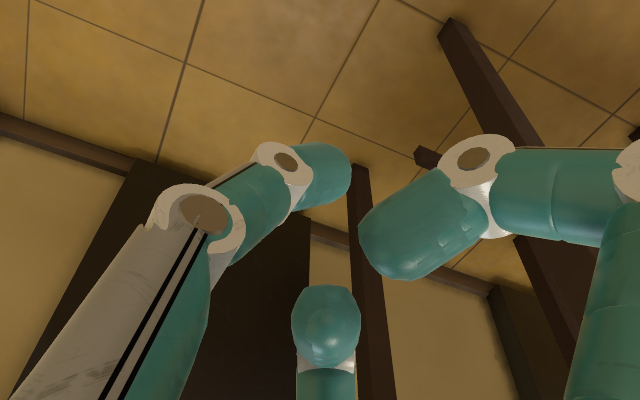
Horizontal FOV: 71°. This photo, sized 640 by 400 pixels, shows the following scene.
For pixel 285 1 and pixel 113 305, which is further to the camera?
pixel 285 1

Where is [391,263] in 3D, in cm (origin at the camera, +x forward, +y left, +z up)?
(9.1, -1.5, -1.3)

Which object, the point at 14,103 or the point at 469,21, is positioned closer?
the point at 469,21

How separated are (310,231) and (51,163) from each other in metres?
0.61

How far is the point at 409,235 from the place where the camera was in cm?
8.9

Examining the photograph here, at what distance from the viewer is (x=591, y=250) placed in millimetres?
411

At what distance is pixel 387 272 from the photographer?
9.3 cm

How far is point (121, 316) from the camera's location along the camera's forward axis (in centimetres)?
6.2

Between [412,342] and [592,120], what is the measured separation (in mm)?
670

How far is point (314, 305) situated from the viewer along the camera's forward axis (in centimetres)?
11.0

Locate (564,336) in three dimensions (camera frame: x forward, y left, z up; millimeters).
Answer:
(1020, -558, -312)

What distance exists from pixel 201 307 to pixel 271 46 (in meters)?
0.90

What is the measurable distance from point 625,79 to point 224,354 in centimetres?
99.1

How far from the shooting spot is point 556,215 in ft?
0.25

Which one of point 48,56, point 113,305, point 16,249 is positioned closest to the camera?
point 113,305

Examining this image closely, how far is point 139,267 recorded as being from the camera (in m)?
0.07

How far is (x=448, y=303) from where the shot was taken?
4.201 feet

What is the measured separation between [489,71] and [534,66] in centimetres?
29.9

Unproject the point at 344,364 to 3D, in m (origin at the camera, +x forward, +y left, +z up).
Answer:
(0.126, -0.007, -0.047)

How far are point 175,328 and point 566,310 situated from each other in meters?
1.19

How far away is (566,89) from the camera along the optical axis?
0.97 metres

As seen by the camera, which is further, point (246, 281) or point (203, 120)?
point (203, 120)

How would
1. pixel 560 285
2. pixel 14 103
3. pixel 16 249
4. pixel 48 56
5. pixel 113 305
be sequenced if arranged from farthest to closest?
pixel 14 103 → pixel 48 56 → pixel 16 249 → pixel 560 285 → pixel 113 305
